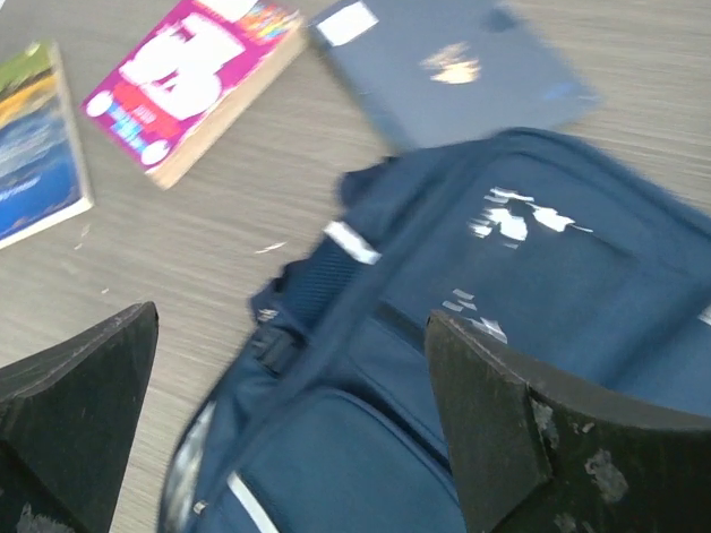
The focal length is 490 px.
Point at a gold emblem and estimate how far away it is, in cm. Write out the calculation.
Location: (455, 69)
Endpoints: (433, 80), (468, 58)
Apparent span = sqrt((468 - 433)^2 + (80 - 58)^2) = 41 px
Actual span: about 3.5 cm
Depth = focal length * actual span / apparent span = 490 * 3.5 / 41 = 41.8 cm
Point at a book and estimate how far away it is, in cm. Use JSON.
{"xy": [225, 41], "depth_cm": 46.3}
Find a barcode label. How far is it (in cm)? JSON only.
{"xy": [352, 20], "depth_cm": 45.1}
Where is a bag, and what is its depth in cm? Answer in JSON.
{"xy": [503, 230], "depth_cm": 28.6}
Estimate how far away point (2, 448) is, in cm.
7.2
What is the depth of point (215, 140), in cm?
46.9
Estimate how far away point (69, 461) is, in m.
0.094
